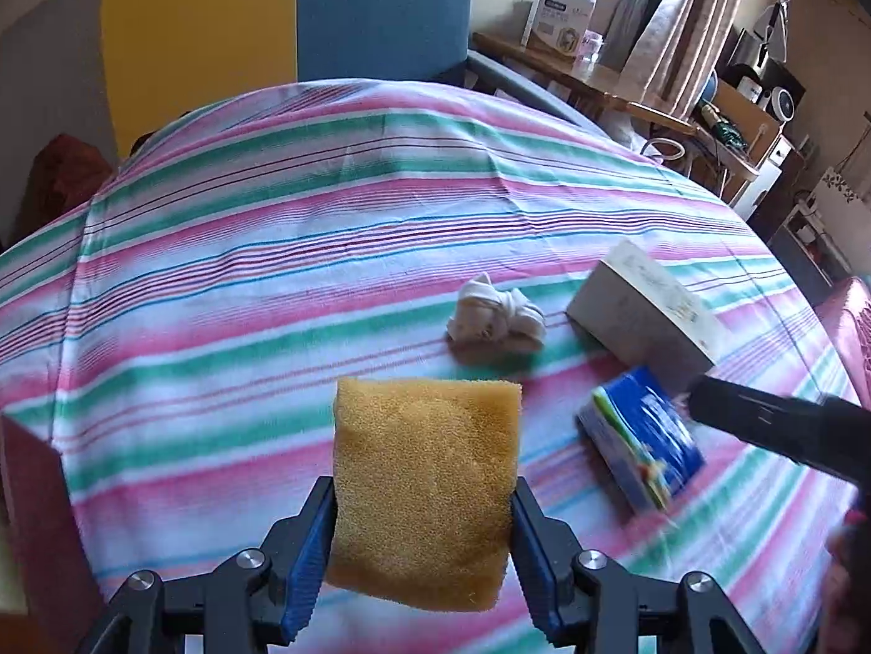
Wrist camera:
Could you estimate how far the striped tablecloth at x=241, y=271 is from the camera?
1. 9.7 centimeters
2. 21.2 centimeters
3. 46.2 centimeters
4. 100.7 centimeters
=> 2
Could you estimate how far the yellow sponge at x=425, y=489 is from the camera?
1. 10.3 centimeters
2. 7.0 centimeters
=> 1
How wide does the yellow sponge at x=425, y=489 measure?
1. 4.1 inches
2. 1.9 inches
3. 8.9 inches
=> 2
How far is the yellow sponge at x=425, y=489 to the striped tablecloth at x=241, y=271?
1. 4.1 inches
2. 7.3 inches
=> 2
